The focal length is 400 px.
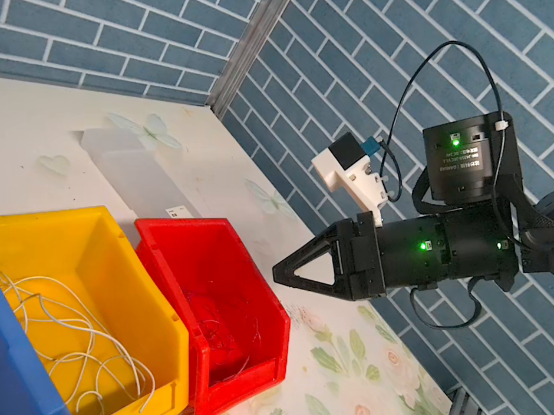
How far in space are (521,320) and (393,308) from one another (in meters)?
0.207

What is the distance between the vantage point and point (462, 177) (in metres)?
0.294

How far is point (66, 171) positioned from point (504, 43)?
613 millimetres

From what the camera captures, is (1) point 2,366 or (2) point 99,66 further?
(2) point 99,66

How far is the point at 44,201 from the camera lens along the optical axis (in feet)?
1.419

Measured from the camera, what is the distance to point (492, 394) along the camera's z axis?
2.093 ft

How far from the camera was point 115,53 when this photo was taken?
2.129 ft

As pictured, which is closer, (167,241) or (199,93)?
(167,241)

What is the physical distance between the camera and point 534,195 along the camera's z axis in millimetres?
573

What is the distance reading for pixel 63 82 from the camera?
62.6cm

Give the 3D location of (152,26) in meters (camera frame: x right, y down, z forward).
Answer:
(-0.196, -0.269, 0.657)

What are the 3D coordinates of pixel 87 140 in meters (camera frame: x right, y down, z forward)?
(-0.235, -0.076, 0.513)

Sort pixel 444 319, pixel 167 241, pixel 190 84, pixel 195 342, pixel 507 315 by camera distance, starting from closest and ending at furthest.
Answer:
pixel 195 342, pixel 167 241, pixel 507 315, pixel 444 319, pixel 190 84

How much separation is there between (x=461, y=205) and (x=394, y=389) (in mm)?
352

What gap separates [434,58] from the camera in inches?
24.75

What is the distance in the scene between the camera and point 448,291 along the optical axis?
65.9 centimetres

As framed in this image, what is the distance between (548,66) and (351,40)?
30.8 cm

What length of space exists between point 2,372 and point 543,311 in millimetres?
670

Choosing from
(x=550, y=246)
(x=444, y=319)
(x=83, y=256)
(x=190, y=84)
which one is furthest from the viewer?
(x=190, y=84)

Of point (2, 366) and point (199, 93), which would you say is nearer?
point (2, 366)

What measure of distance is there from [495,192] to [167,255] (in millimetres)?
324

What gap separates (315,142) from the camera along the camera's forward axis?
767 mm

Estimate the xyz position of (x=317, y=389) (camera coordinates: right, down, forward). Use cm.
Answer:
(5.1, 20.8, 47.2)
